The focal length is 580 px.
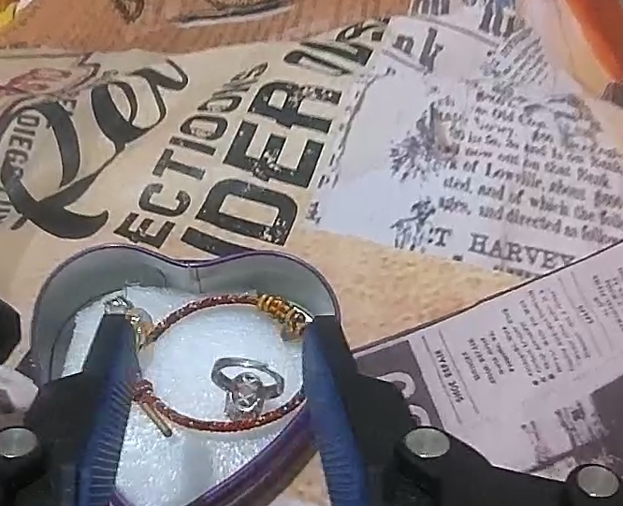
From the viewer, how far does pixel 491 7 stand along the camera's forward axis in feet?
1.34

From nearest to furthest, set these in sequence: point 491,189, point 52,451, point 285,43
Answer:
point 52,451, point 491,189, point 285,43

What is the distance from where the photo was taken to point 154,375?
7.04 inches

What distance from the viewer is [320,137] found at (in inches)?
10.81

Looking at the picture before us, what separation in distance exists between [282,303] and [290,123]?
0.372ft

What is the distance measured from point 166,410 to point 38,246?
111 mm

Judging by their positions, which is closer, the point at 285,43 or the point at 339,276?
the point at 339,276

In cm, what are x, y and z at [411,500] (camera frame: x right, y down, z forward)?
(1.5, 3.6, 7.7)

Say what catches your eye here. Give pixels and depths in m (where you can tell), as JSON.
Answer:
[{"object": "printed bedspread", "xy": [418, 136], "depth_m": 0.275}, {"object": "silver ring", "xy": [245, 383]}, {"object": "red cord bracelet", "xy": [222, 313]}]

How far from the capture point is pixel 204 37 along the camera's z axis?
47.2cm

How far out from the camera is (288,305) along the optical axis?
0.20 metres

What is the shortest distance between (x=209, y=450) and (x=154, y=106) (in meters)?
0.23

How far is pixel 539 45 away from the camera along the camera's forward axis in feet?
1.31

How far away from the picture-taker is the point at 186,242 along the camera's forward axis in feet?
0.79

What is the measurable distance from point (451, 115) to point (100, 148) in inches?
7.53

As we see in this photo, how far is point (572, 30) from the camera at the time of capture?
465 mm

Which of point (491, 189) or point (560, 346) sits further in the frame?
point (491, 189)

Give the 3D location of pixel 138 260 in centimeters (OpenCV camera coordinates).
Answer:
(-6.1, 0.3, 19.8)
